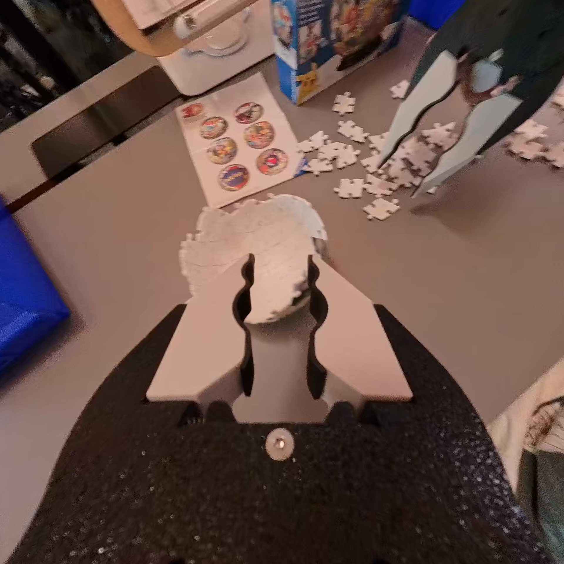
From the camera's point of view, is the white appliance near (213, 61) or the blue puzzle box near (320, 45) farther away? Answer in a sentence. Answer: The white appliance is deeper.
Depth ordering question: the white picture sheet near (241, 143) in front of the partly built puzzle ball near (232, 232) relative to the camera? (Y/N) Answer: N
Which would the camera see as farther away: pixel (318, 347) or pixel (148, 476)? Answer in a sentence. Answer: It would be pixel (318, 347).
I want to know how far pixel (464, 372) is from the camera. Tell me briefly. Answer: Approximately 23.8 cm.
